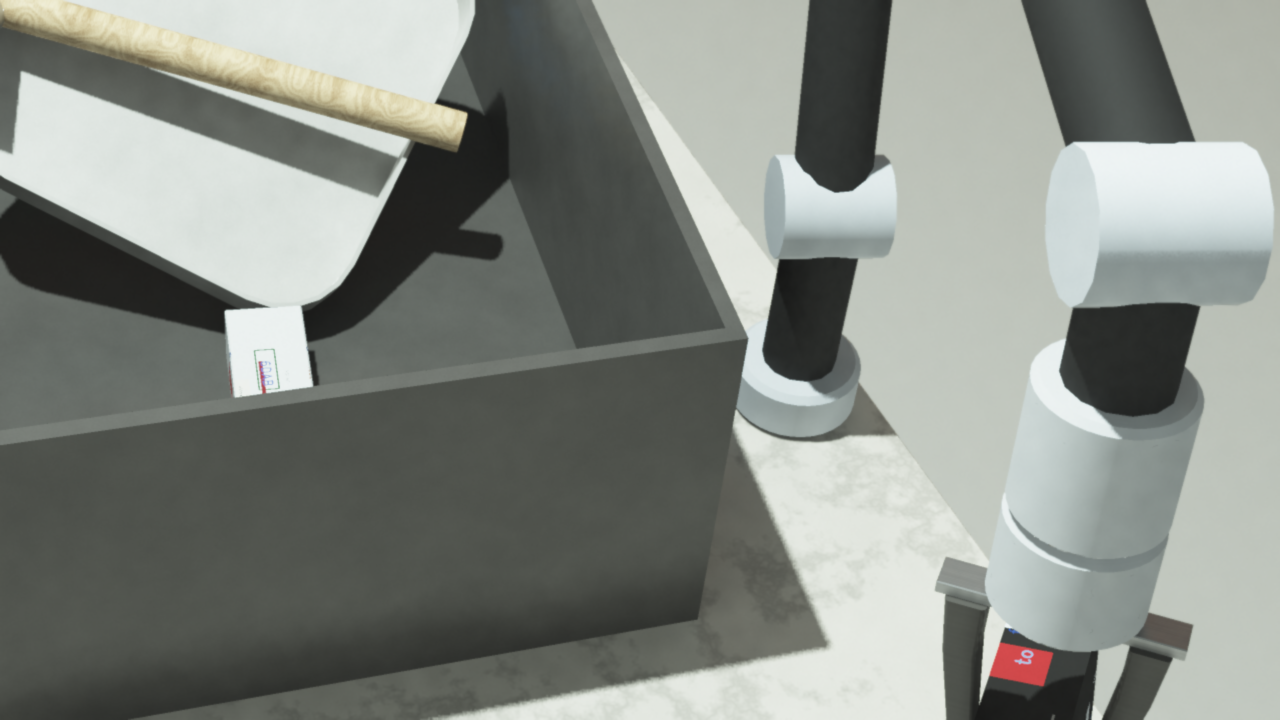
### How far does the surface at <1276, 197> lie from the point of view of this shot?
3.15 meters

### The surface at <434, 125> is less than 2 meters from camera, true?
yes

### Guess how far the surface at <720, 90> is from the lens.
3.20 meters

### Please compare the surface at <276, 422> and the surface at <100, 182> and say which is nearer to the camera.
the surface at <276, 422>

